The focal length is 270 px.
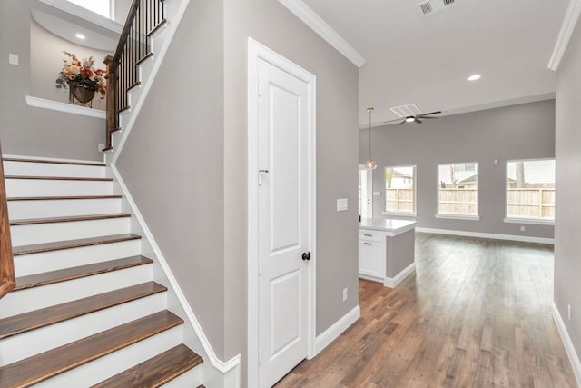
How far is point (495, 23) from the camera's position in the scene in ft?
8.24

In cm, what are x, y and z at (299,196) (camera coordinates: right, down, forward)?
(7, 2, 220)

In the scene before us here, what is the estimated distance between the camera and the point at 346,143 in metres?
2.83

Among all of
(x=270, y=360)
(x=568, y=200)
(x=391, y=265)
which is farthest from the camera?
(x=391, y=265)

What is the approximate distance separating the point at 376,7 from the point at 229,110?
64.3 inches

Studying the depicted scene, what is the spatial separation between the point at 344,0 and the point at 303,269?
2210mm

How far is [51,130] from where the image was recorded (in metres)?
3.64

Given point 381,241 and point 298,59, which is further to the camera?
point 381,241

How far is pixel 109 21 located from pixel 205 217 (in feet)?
15.1

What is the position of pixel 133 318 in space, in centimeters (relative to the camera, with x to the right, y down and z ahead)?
(-109, 87, 186)

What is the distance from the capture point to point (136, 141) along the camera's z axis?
2531 mm

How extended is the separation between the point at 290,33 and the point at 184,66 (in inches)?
33.8

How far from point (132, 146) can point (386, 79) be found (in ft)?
11.3

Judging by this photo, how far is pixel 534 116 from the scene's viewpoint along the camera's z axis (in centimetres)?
673

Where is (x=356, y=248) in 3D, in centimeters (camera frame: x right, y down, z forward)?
(74, 62, 302)

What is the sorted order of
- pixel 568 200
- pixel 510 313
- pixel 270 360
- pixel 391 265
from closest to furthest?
pixel 270 360, pixel 568 200, pixel 510 313, pixel 391 265

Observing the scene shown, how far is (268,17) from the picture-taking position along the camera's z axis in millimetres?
1920

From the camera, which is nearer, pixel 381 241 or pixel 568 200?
pixel 568 200

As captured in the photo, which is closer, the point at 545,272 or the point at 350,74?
the point at 350,74

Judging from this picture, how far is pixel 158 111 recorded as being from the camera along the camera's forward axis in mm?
2227

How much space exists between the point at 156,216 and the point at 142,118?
0.94 metres

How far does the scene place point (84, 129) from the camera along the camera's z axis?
389cm

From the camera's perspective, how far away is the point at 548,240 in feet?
21.9
